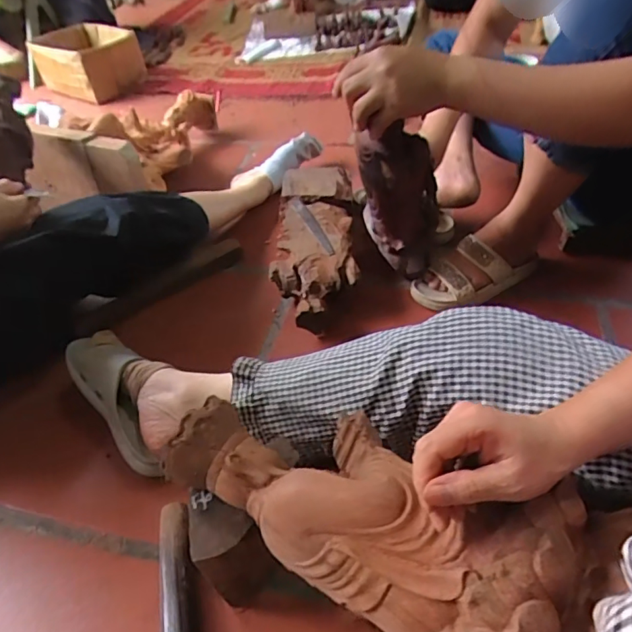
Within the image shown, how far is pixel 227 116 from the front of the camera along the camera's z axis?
1596mm

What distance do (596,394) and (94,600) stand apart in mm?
559

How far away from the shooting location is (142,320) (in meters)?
0.87

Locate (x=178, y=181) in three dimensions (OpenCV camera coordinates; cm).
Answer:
(-33.9, -33.1, 122.3)

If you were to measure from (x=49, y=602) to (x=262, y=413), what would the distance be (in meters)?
0.32

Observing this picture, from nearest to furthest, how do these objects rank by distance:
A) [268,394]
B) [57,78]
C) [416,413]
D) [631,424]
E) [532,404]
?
1. [631,424]
2. [532,404]
3. [416,413]
4. [268,394]
5. [57,78]

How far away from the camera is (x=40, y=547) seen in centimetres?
60.4

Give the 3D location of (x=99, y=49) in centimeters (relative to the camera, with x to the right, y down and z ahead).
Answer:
(-74.7, -92.0, 171.1)

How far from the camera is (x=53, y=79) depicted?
154.7cm

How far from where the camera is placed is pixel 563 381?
0.46 m

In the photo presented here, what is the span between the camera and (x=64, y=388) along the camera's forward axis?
0.77m

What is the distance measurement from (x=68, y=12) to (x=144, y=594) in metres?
1.94

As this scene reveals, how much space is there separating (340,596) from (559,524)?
17.7cm

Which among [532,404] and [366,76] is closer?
[532,404]

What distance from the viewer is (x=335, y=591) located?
0.40 meters

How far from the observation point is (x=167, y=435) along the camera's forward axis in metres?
0.62

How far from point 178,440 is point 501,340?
1.070ft

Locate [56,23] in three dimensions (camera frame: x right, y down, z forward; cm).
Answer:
(-81.6, -92.0, 156.0)

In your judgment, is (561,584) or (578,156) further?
(578,156)

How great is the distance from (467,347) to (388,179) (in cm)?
25.2

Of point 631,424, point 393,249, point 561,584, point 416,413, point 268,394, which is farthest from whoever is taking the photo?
point 393,249

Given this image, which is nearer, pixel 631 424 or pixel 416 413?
pixel 631 424

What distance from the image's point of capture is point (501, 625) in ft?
1.05
